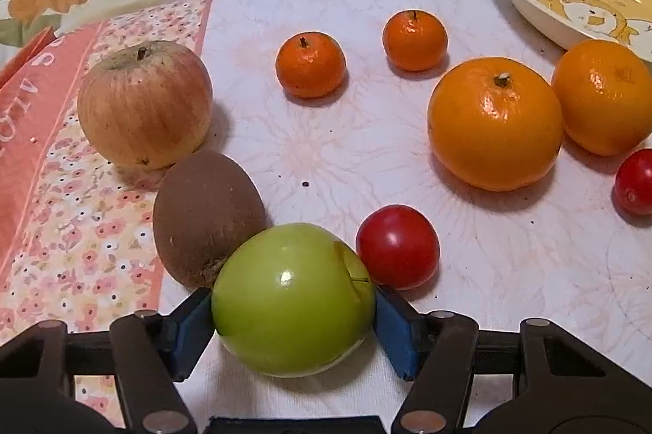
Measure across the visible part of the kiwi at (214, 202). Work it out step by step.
Actual size ≈ 5.1 cm
Edges: (159, 257), (245, 172)
Size in pixels = √((245 - 159)² + (257 - 172)²) = 121 px
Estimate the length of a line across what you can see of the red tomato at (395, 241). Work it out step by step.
Actual size ≈ 3.4 cm
Edges: (376, 210), (422, 285)
Size in pixels = √((422 - 376)² + (285 - 210)²) = 88 px
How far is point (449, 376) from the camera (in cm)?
7.5
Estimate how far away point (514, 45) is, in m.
0.23
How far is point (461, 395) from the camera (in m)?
0.07
